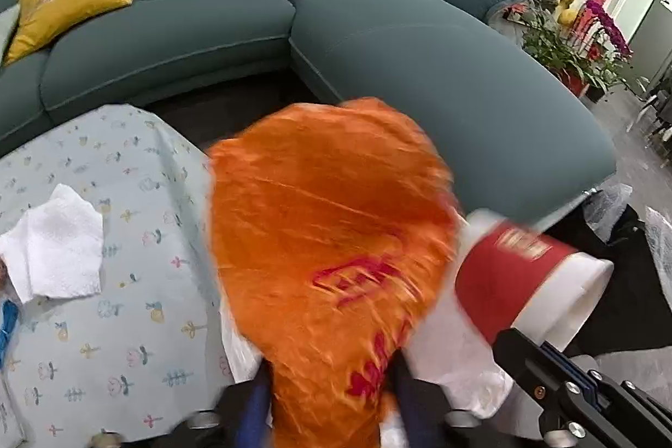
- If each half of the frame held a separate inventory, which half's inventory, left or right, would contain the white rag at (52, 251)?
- Left
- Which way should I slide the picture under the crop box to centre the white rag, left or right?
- Right
